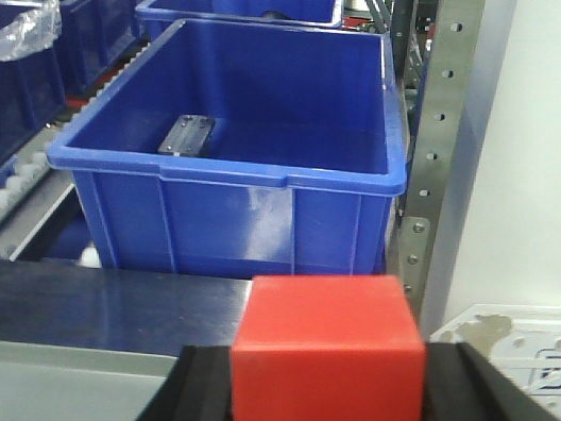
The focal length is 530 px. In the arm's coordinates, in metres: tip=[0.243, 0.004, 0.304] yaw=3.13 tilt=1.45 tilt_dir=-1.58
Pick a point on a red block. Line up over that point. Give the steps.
Red block: at (329, 360)
Spot straight below the gripper: (323, 369)
Error right in the image ≈ 0.000 m
Error up in the image ≈ -0.022 m
Image right, in the arm's axes = (cos(yaw), sin(yaw)) = (cos(3.13), sin(3.13)) = (-1.000, 0.012)
Image up, in the arm's axes = (-sin(yaw), cos(yaw)) = (-0.012, -1.000)
Move = error right × image right + error up × image up = 0.000 × (-1.000, 0.012) + (-0.022) × (-0.012, -1.000) = (0.000, 0.022) m
New position = tip + move = (0.243, 0.004) + (0.000, 0.022) = (0.243, 0.026) m
Length of the move = √(0.000² + 0.022²) = 0.022 m
Lined up before moving (within 0.02 m)? 0.022 ≥ 0.02, so no
